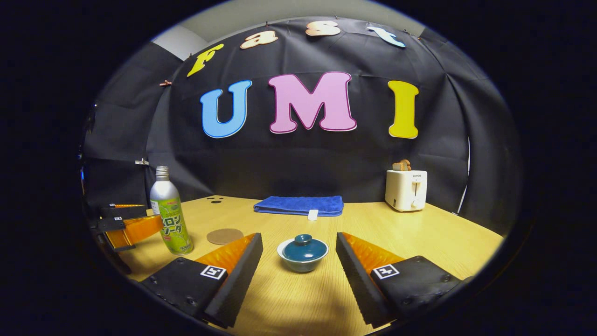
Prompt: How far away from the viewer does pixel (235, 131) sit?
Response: roughly 27.1 inches

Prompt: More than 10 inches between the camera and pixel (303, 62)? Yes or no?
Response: yes

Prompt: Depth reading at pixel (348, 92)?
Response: roughly 21.9 inches

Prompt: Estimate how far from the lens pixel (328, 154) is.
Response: roughly 26.0 inches

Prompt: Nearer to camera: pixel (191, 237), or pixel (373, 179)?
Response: pixel (191, 237)

